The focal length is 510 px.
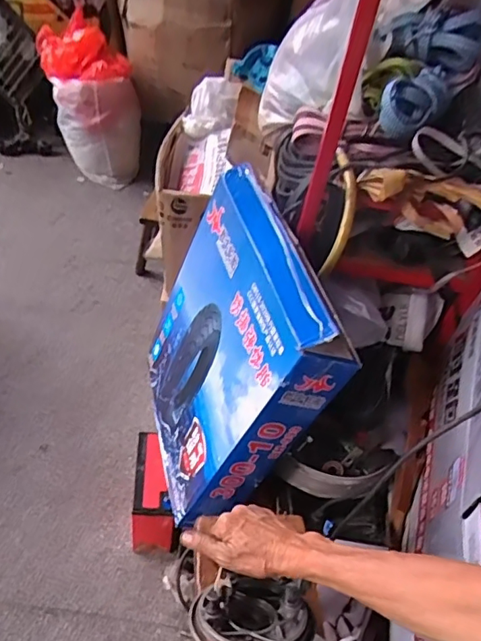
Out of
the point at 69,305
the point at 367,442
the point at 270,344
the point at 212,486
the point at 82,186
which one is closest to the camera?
the point at 270,344

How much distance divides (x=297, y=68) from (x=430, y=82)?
247 mm

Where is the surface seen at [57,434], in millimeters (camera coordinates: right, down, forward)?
(-431, 275, 1151)

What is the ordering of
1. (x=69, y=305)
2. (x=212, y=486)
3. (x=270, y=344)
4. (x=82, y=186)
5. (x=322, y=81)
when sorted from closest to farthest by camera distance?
(x=270, y=344)
(x=212, y=486)
(x=322, y=81)
(x=69, y=305)
(x=82, y=186)

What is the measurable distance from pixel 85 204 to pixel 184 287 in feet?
3.999

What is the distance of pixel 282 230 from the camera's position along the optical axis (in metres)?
0.772

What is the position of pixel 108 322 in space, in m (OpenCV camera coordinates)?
(-0.384, 0.026, 1.509)

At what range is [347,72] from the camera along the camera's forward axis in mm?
741

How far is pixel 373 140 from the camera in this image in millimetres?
935

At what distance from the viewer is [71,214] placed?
1939 millimetres

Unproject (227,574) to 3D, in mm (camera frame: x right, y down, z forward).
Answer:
(-13, 261, 480)

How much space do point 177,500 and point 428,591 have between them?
535mm

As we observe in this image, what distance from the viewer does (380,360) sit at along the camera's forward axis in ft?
2.908

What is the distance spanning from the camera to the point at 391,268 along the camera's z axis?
0.874 m

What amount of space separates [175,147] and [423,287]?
0.704 metres

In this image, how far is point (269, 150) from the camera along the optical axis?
3.995ft

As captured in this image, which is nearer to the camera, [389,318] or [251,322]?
[251,322]

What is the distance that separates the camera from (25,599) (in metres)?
0.831

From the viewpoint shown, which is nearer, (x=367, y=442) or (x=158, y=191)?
(x=367, y=442)

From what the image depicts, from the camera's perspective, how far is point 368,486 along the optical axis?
0.836m

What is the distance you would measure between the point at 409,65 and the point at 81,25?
5.036 feet

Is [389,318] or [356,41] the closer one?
[356,41]

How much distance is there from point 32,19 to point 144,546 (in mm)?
1996
